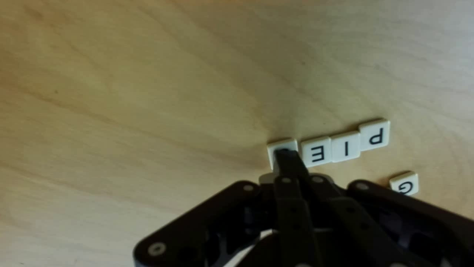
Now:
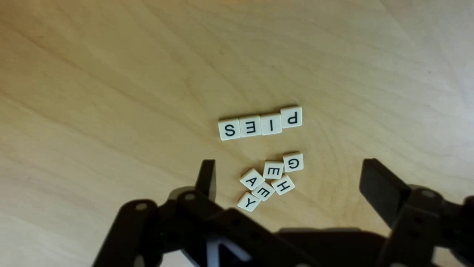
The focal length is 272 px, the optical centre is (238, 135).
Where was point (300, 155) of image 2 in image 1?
[415, 176]
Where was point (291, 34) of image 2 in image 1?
[402, 14]
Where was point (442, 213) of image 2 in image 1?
on the gripper
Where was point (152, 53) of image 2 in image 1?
[206, 83]
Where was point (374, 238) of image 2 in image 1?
on the gripper
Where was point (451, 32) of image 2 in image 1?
out of view
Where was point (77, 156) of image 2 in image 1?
[129, 227]
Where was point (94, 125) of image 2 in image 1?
[143, 188]
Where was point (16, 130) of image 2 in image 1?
[49, 211]
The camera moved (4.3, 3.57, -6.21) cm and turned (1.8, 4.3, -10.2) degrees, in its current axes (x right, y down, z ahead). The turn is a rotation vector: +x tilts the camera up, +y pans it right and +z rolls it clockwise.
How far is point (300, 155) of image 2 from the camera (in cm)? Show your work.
In image 1: (415, 176)
Lens distortion: small
Corrected for the turn = (415, 176) rotated by (-1.8, -4.3, 10.2) degrees = (378, 211)
Disparity in x = 378 − 300 = 78 px
Pixels from centre = 378 − 238 = 140 px
Depth = (focal length × move right − pixels from centre × move ahead) ÷ disparity = (272 × 4.3 − 140 × (-6.21)) ÷ 78 = (1169.6 − (-869.4)) ÷ 78 = 2039 ÷ 78 = 26.1 cm
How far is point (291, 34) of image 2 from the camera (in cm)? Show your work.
In image 1: (402, 14)
Lens distortion: small
Corrected for the turn = (402, 14) rotated by (-1.8, -4.3, 10.2) degrees = (391, 56)
Disparity in x = 391 − 291 = 100 px
Pixels from centre = 391 − 238 = 153 px
Depth = (focal length × move right − pixels from centre × move ahead) ÷ disparity = (272 × 4.3 − 153 × (-6.21)) ÷ 100 = (1169.6 − (-950.13)) ÷ 100 = 2119.73 ÷ 100 = 21.2 cm
